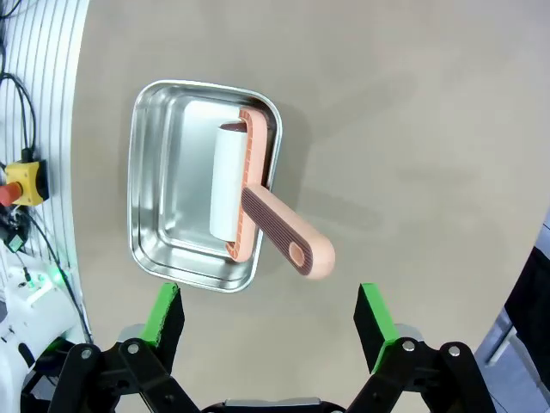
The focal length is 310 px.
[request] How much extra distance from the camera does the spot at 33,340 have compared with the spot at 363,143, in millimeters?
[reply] 159
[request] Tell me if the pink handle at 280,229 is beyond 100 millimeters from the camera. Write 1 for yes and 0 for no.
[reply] 1
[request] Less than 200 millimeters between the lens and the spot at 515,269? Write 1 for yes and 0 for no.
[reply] 0
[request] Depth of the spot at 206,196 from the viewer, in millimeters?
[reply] 320
